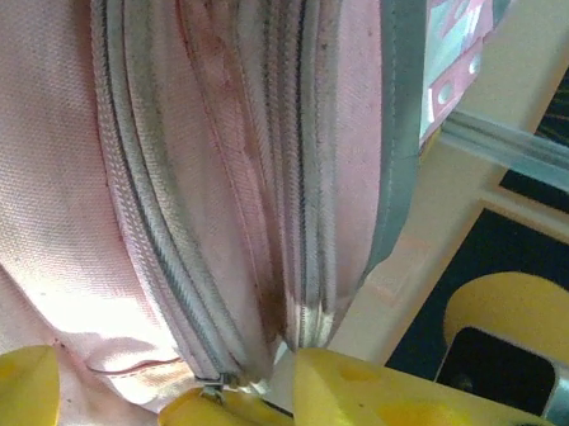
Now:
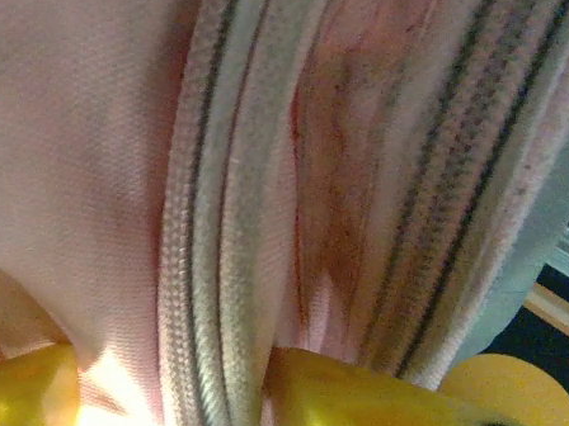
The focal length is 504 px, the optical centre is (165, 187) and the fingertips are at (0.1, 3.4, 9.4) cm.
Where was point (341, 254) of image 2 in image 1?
[251, 141]
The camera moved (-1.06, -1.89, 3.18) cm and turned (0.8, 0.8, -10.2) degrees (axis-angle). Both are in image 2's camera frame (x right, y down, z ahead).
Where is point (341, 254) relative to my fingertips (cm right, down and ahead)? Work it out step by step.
In image 1: (251, 141)
Lens distortion: small
Corrected for the turn = (251, 141) rotated by (-0.8, -0.8, 10.2) degrees = (250, 163)
Shift in x = 250 - 341 = -91 px
Pixels from centre = 250 - 165 = 85 px
Depth = (focal length * move right - pixels from centre * move ahead) / shift = (504 * (-1.06) - 85 * 3.18) / (-91) = (-534.24 - 270.3) / (-91) = -804.54 / (-91) = 8.8 cm
Right of the camera = (x - centre x) * depth / focal length = (341 - 165) * 8.8 / 504 = 3.1 cm
Down from the camera = (y - centre y) * depth / focal length = (254 - 187) * 8.8 / 504 = 1.2 cm
Offset = (right, down, depth) - fingertips = (3.1, 1.2, 8.8) - (0.1, 3.4, 9.4) = (3.0, -2.2, -0.6) cm
If I closed now, would that point be between the fingertips? no
